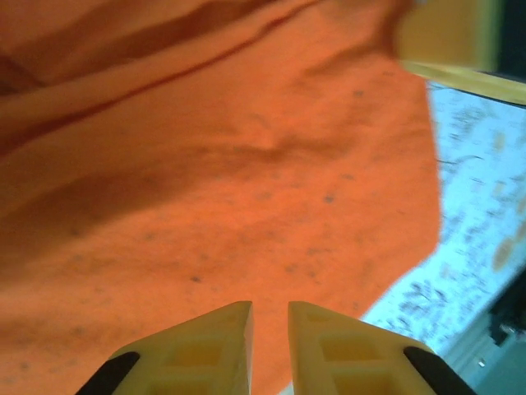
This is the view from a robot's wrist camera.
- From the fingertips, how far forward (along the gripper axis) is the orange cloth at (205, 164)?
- about 4.7 cm
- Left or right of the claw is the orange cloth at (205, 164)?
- left
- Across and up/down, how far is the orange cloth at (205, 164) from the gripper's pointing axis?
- left: 2.5 cm and up: 2.9 cm
